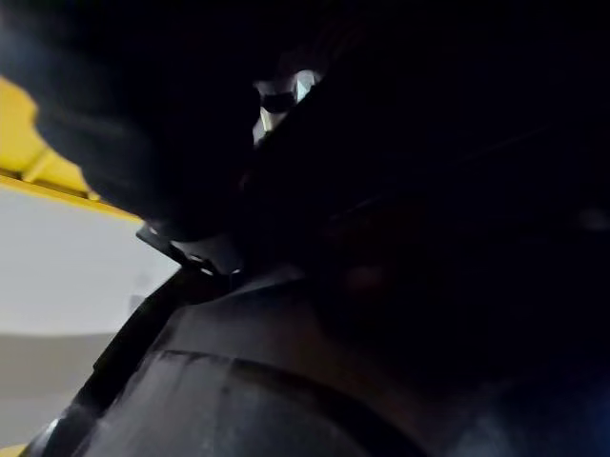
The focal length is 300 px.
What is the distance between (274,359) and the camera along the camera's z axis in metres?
0.07

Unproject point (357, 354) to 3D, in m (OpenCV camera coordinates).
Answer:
(0.014, 0.023, 0.063)

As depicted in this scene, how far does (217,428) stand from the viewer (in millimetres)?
85

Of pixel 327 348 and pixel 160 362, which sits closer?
pixel 327 348

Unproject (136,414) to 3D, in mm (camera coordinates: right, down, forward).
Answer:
(-41, 45, 80)

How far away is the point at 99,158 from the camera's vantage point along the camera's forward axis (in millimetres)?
78

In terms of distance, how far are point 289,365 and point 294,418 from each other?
0.035 feet

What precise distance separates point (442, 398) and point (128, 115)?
0.296 ft

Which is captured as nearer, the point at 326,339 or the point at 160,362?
the point at 326,339

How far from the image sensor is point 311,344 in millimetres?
68

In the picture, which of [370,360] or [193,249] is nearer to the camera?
[370,360]

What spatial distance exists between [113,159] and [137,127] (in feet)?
0.04

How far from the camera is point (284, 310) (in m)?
0.08

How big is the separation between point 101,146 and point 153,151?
0.01 m

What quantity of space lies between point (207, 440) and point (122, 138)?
8.6 cm

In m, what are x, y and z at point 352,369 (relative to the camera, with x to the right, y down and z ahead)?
(0.013, 0.026, 0.061)

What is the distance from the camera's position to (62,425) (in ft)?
0.35

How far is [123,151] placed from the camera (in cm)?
7.6

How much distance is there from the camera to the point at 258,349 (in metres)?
0.07

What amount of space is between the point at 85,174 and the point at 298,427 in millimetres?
86

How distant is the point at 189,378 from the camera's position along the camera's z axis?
0.08 m
